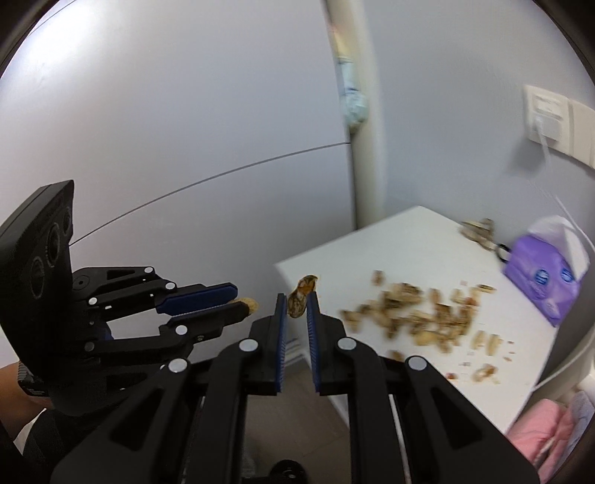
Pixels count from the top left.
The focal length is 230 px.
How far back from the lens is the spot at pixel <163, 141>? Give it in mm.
roughly 319 mm

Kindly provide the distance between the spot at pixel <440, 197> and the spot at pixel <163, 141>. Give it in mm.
roughly 542 mm

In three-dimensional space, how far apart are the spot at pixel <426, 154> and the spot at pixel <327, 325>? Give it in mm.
roughly 447 mm

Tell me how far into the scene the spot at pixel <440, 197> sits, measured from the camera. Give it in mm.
roughly 397 mm

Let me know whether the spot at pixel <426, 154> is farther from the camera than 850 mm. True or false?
false

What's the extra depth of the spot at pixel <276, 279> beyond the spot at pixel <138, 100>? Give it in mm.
roughly 307 mm

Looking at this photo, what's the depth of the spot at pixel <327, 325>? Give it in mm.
roughly 92 mm

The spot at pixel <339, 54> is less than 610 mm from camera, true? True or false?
true

